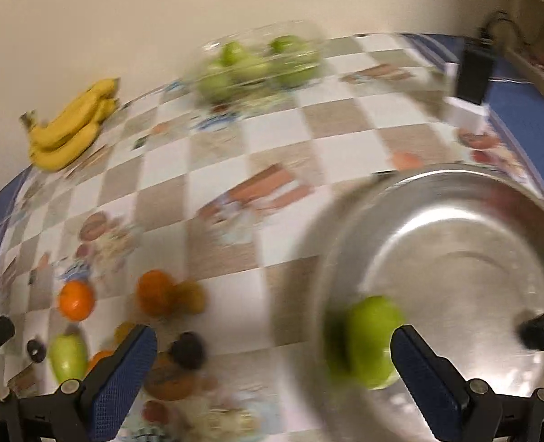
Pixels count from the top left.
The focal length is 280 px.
Query: Quick one: the surface at 256,244 or the surface at 162,150, which is farther out from the camera? Answer in a sentence.
Result: For the surface at 162,150 versus the surface at 256,244, the deeper object is the surface at 162,150.
Query: Distance of the surface at 214,367 from the lens (cm)? Answer in a sentence.
Result: Seen from the camera, the surface at 214,367 lies at a depth of 17.6 cm.
Query: For this image, determine the depth of the surface at 98,243. Measure in cm. Answer in a sentence.
Result: The surface at 98,243 has a depth from the camera of 26.6 cm.
